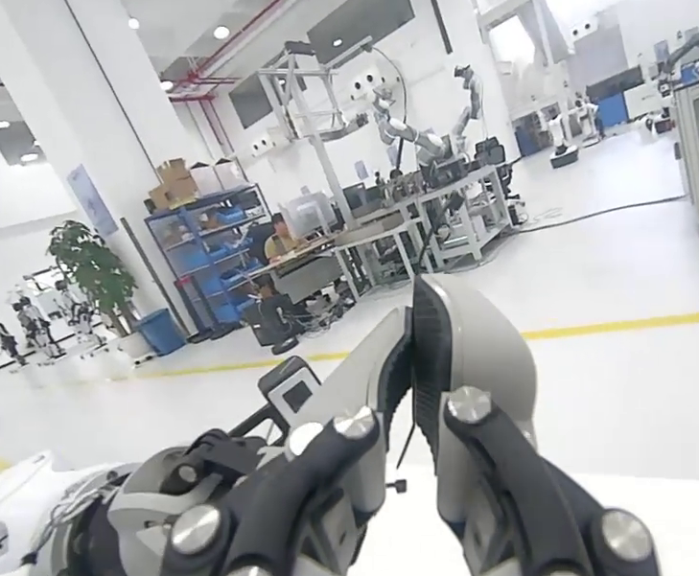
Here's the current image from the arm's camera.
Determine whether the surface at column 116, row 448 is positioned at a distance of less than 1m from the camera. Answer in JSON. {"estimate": false}
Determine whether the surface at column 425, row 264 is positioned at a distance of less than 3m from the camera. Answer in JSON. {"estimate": false}
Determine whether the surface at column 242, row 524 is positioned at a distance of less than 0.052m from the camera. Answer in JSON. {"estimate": false}
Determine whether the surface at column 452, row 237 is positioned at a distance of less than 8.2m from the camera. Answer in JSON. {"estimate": true}
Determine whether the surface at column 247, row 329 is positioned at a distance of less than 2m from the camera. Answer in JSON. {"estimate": false}
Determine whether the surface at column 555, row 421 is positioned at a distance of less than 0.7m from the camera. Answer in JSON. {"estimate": false}
